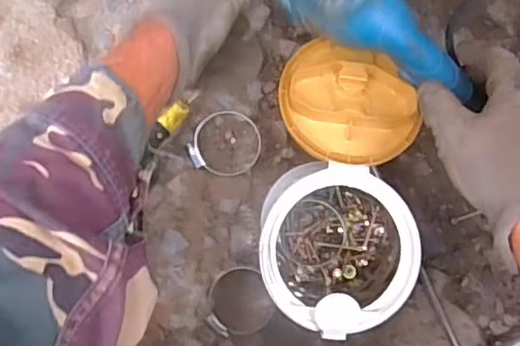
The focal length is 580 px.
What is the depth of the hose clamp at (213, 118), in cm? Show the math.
Edge pixels: (185, 145), (263, 145)
True size ~ 8.2 cm
Size in the image = 263 - 185 = 78 px
Distance = focal length * true size / size in the image = 580 * 8.2 / 78 = 61.0 cm
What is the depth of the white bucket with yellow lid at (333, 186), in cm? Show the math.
Edge pixels: (328, 40), (328, 340)
True size ~ 28.4 cm
Size in the image = 340 - 40 = 300 px
Distance = focal length * true size / size in the image = 580 * 28.4 / 300 = 54.9 cm
